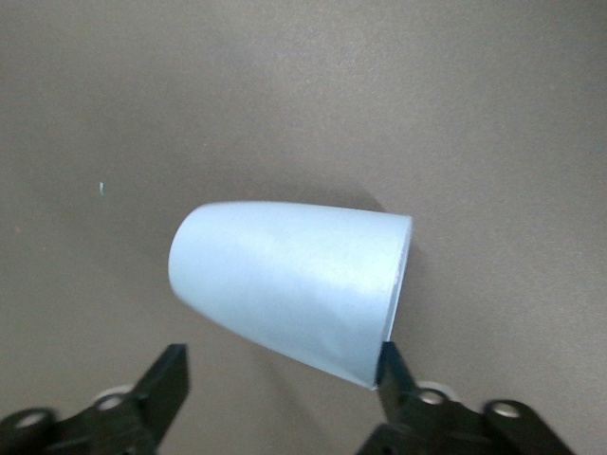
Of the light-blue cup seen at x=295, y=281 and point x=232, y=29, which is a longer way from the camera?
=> Point x=232, y=29.
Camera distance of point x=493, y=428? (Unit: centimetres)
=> I'd say 9.5 centimetres.
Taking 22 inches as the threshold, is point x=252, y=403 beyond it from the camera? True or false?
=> false
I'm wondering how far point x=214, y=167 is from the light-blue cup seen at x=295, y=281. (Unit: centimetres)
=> Around 11.5 centimetres.
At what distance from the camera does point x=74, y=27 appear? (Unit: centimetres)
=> 23.7 centimetres or so.
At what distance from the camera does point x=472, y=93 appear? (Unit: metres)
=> It's 0.189 metres away.
